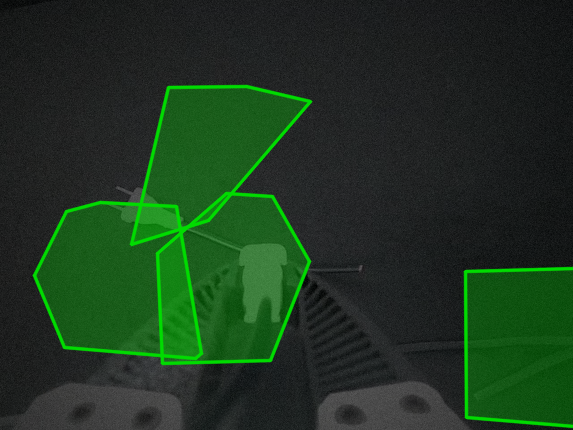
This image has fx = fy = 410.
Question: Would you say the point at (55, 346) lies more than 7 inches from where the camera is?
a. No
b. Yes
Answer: b

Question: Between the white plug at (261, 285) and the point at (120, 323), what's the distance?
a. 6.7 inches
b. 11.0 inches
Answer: a

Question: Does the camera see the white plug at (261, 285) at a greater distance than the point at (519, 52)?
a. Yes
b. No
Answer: b

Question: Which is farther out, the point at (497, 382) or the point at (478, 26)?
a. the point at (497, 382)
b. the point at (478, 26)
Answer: b

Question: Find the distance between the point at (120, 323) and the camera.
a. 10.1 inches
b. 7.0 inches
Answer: a

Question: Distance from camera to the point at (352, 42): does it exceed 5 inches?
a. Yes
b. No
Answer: a

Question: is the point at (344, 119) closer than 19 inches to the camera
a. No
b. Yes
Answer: b

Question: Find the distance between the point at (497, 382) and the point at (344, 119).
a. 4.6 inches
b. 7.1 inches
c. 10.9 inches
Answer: b

